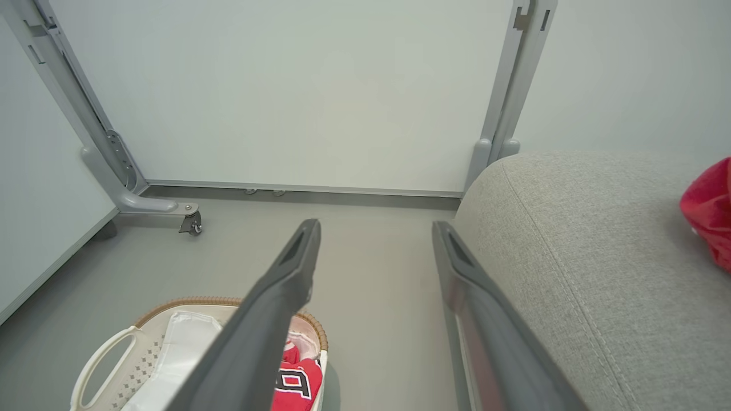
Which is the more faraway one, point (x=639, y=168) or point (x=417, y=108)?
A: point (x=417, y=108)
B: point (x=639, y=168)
A
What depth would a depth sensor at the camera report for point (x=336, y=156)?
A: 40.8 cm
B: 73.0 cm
B
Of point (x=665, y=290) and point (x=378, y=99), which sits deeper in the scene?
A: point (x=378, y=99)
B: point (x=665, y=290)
A
